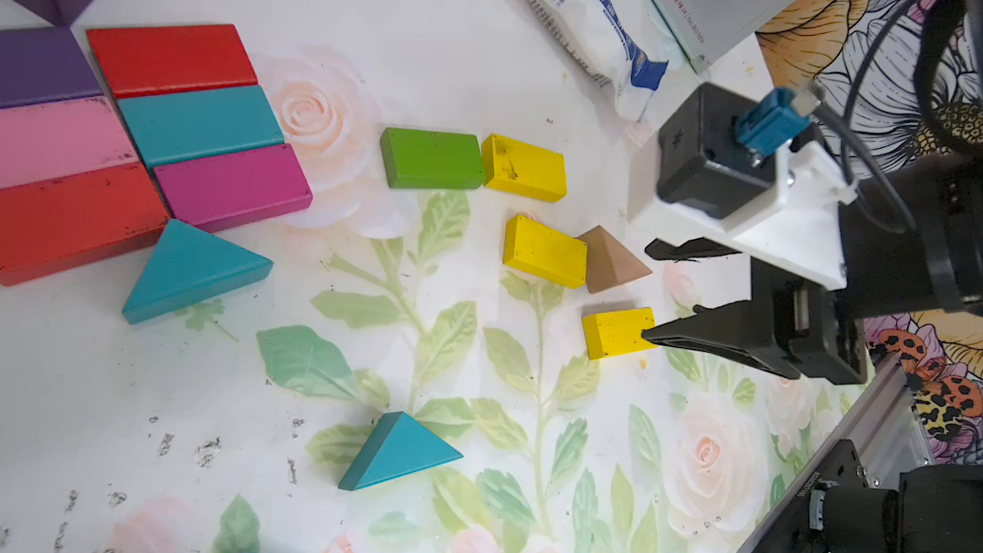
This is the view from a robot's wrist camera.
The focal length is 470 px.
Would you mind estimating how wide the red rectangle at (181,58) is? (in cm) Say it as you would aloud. three centimetres
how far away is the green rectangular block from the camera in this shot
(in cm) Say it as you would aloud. twenty-eight centimetres
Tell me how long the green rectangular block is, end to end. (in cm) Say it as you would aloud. six centimetres
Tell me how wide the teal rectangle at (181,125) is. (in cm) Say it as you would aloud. three centimetres
